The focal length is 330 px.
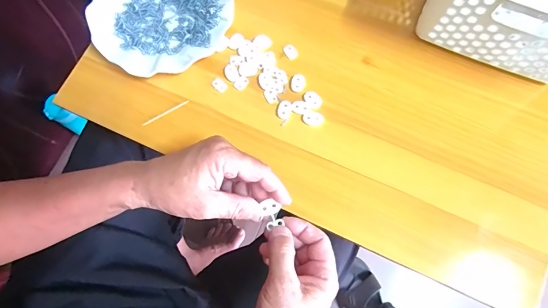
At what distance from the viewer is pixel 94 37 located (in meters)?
0.406

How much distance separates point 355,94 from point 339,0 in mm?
140

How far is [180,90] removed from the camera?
419mm

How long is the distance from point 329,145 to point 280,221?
11.9 cm

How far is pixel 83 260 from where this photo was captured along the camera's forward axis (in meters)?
0.376

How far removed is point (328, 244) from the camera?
32.4 centimetres

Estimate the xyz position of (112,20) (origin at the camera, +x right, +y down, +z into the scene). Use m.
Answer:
(-0.214, -0.176, 0.427)

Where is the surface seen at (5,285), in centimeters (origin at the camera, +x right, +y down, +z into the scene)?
(-34.2, 16.8, 39.4)

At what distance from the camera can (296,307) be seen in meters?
0.284

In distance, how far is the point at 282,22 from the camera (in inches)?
17.44

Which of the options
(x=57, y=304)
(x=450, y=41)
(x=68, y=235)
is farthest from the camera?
(x=450, y=41)

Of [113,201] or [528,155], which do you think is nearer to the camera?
[113,201]

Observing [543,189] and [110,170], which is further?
[543,189]

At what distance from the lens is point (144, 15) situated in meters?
0.433

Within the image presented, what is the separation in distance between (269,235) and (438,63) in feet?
1.003

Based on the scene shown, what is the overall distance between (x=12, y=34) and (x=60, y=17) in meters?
0.108

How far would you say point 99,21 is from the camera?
1.368 feet

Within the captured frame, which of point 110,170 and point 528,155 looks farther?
point 528,155

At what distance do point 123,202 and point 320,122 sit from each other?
9.31 inches

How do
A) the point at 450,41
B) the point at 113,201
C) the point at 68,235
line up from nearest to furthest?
the point at 113,201 < the point at 68,235 < the point at 450,41

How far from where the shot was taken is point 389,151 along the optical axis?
40.8cm

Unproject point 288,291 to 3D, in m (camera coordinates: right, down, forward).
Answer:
(0.012, 0.120, 0.283)

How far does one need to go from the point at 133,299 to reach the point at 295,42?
15.07 inches
